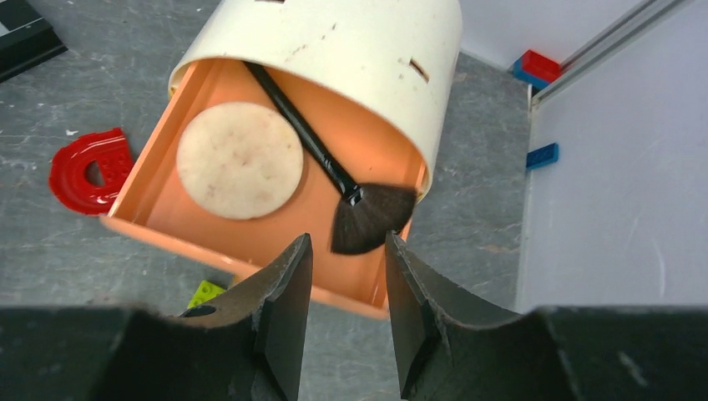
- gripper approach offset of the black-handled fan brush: 88 millimetres.
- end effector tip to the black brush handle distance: 133 millimetres.
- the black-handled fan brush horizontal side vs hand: Right.
